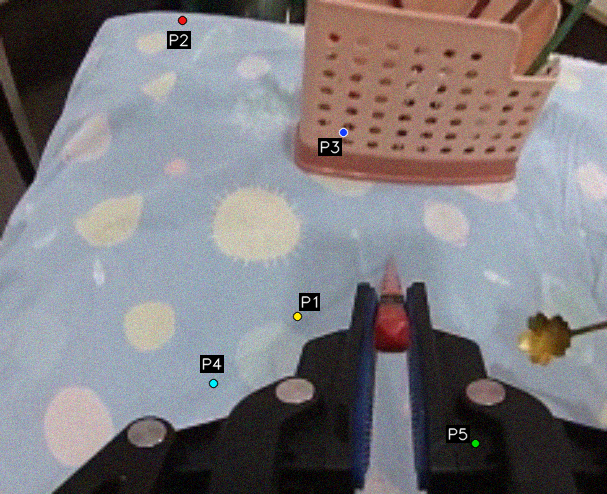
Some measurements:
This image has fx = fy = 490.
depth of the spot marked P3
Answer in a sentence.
In camera coordinates, the spot marked P3 has a depth of 34.7 cm.

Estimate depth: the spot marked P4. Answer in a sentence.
The distance between the camera and the spot marked P4 comes out to 27.6 cm.

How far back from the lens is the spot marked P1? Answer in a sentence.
The camera sees the spot marked P1 at a depth of 30.6 cm.

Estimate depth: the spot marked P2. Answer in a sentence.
From the lens, the spot marked P2 is about 47.9 cm away.

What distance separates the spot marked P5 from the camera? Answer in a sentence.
The spot marked P5 has a depth from the camera of 7.2 cm.

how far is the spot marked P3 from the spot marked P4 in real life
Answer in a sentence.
Between the spot marked P4 and the spot marked P3, the distance is 19.7 cm.

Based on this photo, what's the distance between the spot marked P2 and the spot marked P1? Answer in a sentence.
A string stretched from the spot marked P2 to the spot marked P1 would measure 35.8 cm.

